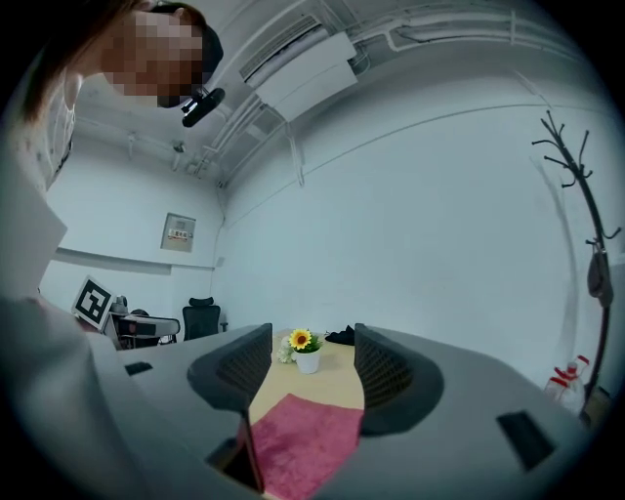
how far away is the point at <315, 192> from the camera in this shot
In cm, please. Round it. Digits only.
122
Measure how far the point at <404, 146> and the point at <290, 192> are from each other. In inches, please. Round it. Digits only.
42
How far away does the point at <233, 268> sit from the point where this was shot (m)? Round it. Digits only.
1.88
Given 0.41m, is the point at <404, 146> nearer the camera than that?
No
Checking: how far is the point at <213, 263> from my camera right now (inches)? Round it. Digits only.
84
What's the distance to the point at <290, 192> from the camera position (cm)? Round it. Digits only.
142
